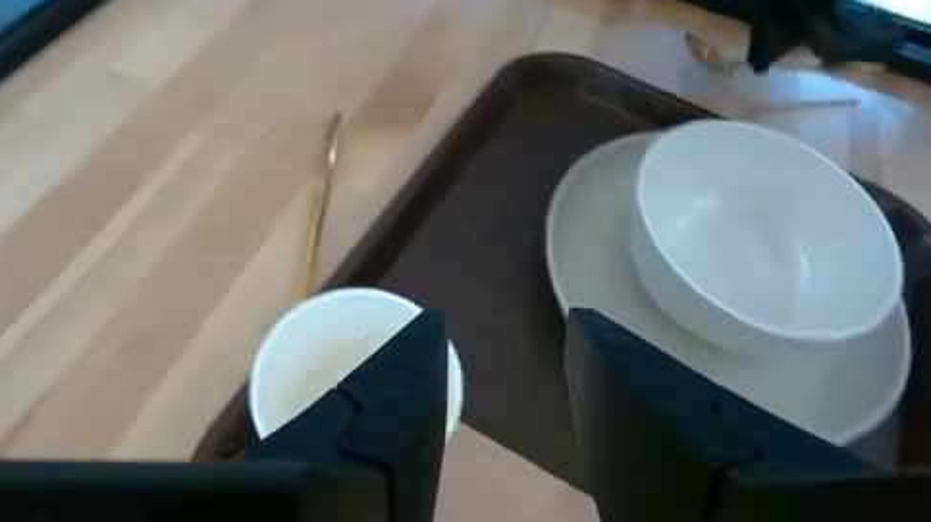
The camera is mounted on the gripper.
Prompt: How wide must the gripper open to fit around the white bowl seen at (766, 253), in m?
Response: 0.158 metres

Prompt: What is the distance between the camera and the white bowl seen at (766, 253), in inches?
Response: 16.2 inches

